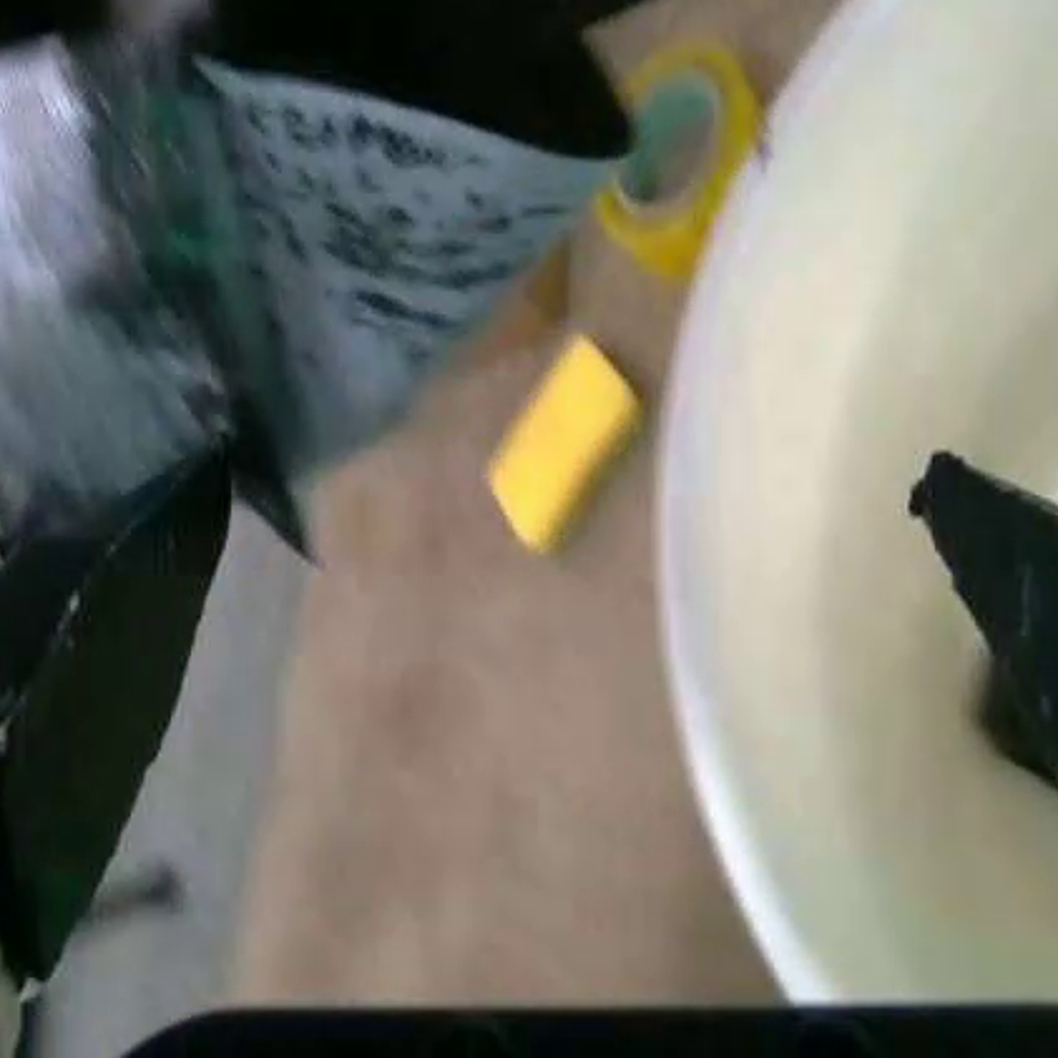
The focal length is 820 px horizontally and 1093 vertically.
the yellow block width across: 0.07 m
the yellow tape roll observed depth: 0.58 m
